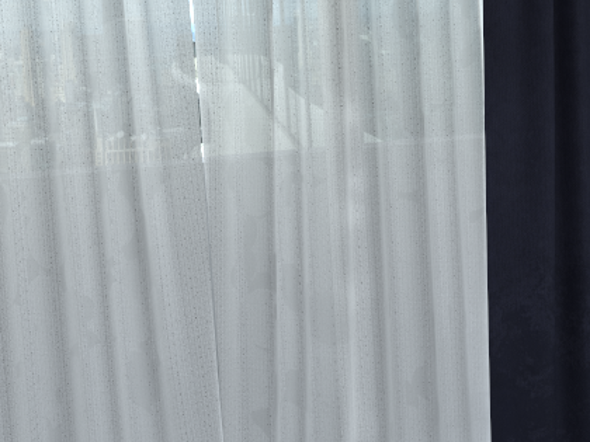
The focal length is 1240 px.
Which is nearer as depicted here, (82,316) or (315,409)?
(82,316)

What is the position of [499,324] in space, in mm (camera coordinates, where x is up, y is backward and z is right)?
(-327, -3899, 643)

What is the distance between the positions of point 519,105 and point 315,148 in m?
0.69

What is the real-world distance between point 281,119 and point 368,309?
0.63 m

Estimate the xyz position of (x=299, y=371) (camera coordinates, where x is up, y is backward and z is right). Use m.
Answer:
(-0.44, -3.64, 0.01)

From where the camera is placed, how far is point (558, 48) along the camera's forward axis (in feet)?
12.9

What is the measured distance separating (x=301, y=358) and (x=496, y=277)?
69cm

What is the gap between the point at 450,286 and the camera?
3840mm

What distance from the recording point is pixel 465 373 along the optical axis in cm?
388

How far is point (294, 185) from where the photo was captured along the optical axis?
3591mm

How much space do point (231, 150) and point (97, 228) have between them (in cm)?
45

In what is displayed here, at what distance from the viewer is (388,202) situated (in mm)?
3766

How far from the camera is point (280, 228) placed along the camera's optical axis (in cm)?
363

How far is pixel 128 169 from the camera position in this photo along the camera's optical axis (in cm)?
336

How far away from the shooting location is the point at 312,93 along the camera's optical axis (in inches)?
143

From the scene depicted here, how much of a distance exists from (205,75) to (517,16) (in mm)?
1033

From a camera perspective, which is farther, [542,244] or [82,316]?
[542,244]

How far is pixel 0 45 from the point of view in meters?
3.29

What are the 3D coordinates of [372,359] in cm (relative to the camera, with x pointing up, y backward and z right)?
(-42, -374, 24)

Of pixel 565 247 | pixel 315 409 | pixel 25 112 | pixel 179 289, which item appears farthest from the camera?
pixel 565 247

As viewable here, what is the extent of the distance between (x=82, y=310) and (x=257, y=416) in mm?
606

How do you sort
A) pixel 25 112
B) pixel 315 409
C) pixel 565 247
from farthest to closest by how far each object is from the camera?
pixel 565 247 → pixel 315 409 → pixel 25 112

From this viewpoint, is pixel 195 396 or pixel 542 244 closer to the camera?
pixel 195 396
